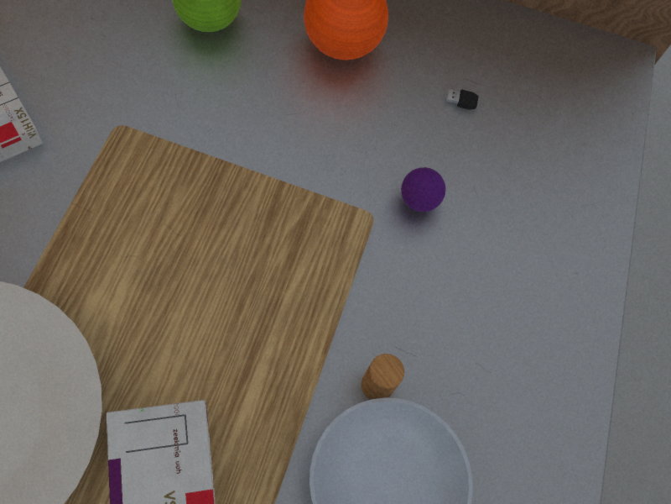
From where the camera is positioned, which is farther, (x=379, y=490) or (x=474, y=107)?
(x=474, y=107)

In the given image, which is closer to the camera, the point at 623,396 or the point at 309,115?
the point at 309,115

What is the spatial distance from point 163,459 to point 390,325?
214mm

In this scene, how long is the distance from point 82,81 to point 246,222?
0.211m

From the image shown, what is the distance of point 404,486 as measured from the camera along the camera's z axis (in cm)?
58.1

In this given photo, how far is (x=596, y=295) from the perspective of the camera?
672 millimetres

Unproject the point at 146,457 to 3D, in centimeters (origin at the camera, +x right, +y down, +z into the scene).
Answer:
(-13.7, 14.9, 54.4)

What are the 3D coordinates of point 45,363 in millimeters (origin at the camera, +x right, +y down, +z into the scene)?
(-225, 86, 581)

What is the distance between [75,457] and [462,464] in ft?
0.948

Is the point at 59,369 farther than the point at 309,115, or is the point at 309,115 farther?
the point at 309,115

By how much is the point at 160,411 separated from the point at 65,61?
356mm

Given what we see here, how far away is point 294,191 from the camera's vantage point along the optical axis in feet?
2.221

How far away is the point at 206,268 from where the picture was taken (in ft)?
2.091

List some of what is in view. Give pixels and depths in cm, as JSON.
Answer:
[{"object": "cylinder", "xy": [382, 376], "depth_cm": 57.2}, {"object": "plug", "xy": [463, 98], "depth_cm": 73.5}, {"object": "ball", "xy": [423, 189], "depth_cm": 65.3}]

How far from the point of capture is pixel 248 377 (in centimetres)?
60.3

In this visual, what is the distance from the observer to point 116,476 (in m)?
0.536

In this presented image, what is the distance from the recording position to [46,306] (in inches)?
23.30

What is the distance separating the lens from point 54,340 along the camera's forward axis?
585 millimetres
